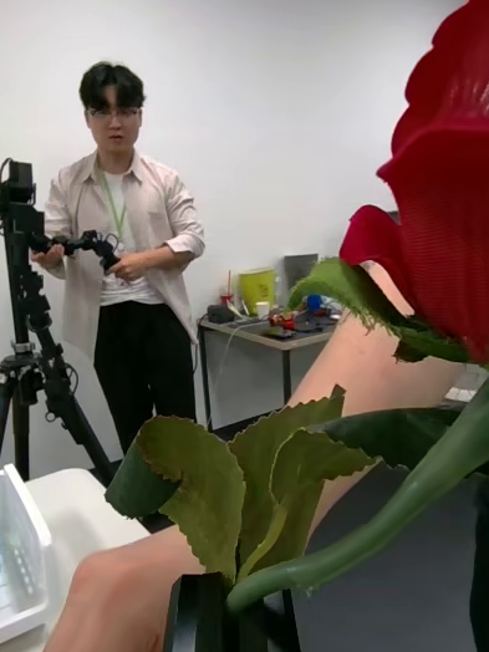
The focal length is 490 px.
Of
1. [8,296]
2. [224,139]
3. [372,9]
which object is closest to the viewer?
[8,296]

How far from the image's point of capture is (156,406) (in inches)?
72.04

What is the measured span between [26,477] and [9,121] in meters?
1.478

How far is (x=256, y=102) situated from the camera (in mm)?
2570

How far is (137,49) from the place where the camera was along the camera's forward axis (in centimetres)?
221.3

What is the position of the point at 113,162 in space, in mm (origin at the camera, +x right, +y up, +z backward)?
(-420, 525, -1571)

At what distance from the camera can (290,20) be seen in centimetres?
261.1

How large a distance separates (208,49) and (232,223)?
0.829m

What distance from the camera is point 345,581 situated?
5.332 feet

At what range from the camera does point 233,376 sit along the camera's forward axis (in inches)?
110.70

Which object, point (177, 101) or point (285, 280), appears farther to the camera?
point (285, 280)

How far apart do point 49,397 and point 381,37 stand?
2.906 metres

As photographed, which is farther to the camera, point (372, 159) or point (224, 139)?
point (372, 159)

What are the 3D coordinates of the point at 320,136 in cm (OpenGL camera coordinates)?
(42.5, 106.8, -281.6)

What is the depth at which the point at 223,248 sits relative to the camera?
259.8cm

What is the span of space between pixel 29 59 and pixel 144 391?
144.3cm

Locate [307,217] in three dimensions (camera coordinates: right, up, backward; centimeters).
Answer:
(36.2, 62.3, -285.4)

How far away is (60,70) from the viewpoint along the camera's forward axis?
2.057m

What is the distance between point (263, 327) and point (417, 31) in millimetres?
2219

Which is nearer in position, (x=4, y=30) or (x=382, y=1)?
(x=4, y=30)

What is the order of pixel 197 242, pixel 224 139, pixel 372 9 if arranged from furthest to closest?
1. pixel 372 9
2. pixel 224 139
3. pixel 197 242

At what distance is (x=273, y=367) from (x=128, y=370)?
1330mm

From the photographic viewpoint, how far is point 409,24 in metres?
3.059
